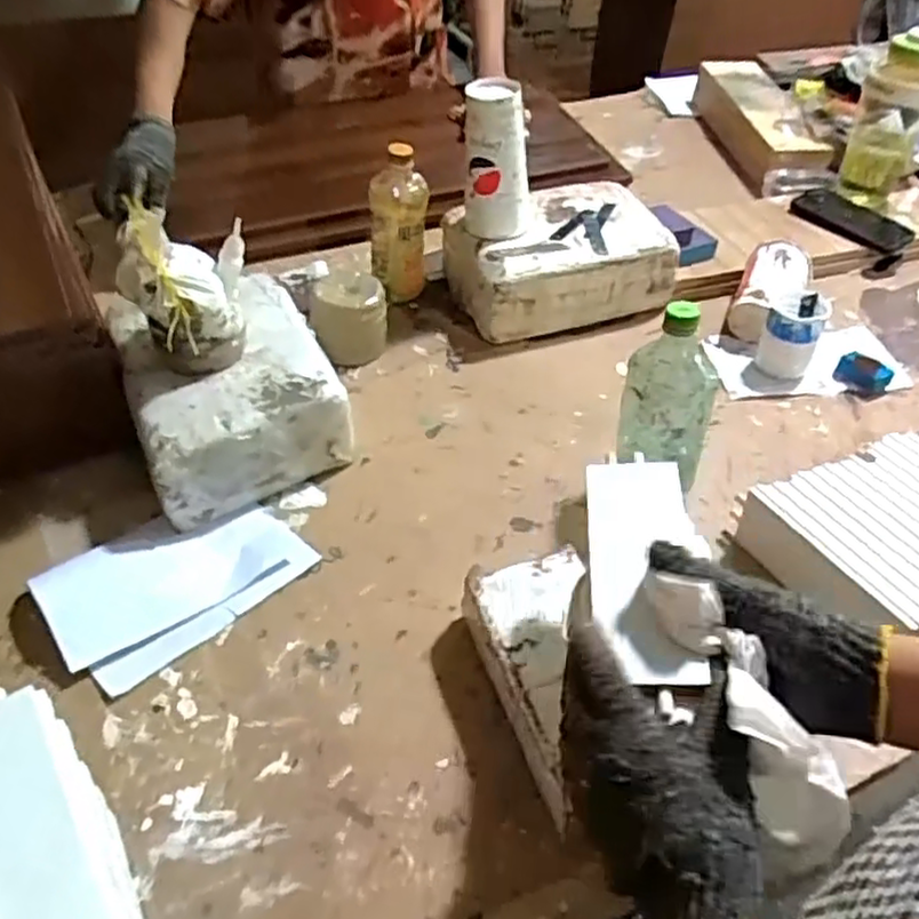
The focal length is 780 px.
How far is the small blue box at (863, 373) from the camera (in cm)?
91.6
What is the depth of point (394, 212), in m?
0.975
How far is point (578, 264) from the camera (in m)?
0.986
